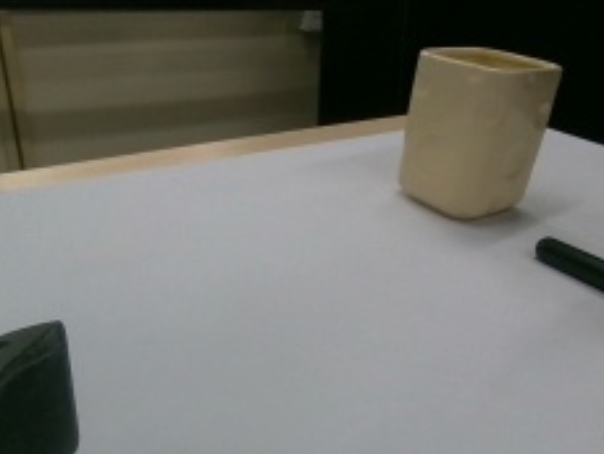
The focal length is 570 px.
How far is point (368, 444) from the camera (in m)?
0.231
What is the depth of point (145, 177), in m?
0.450
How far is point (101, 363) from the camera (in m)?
0.259
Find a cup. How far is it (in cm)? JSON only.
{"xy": [484, 87], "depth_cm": 36.9}
